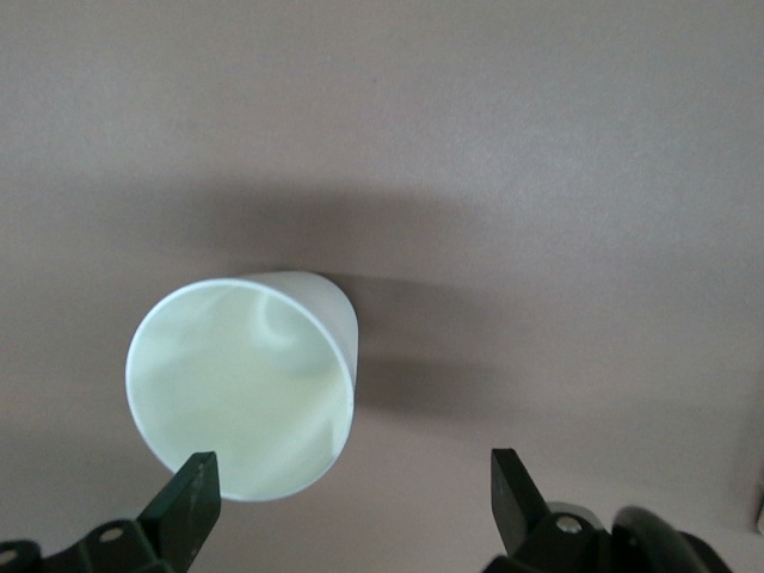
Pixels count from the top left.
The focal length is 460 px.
Q1. sideways + vertical offset from gripper axis to the cup at (x=244, y=389)
A1. 1.9 inches to the left and 0.5 inches up.

Q2. How deep is the cup at (x=244, y=389) relative to the fingertips, in the gripper's pointing direction?
A2. Looks like 1.4 inches.

